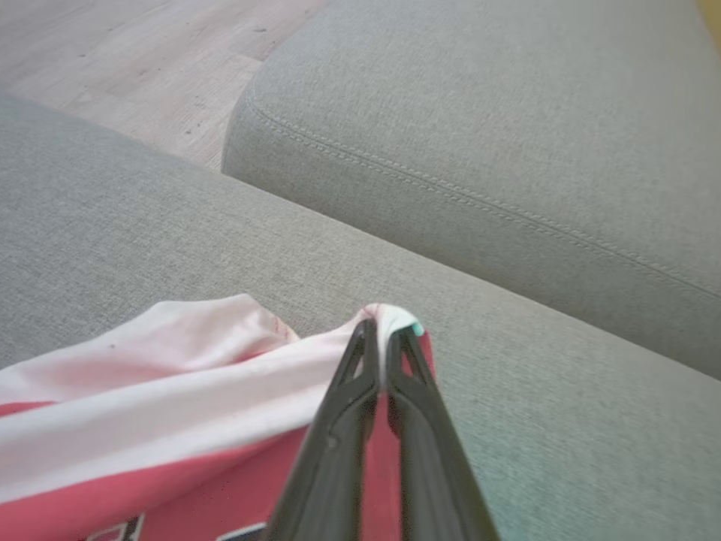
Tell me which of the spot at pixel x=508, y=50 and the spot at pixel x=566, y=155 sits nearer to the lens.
I'd say the spot at pixel x=566, y=155.
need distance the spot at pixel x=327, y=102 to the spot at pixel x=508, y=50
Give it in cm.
About 20.1cm apart.
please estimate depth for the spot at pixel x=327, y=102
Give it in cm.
About 33.7cm.
